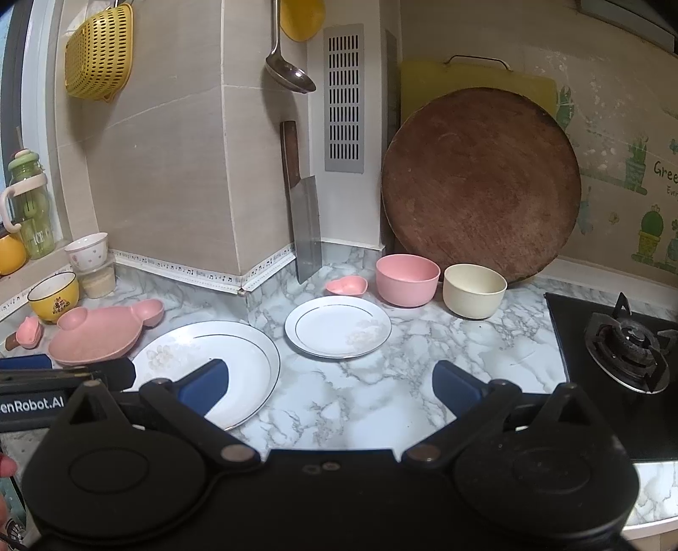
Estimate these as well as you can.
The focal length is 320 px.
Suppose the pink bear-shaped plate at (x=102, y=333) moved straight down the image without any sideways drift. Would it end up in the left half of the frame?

yes

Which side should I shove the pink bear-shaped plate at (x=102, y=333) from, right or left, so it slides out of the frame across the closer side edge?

right

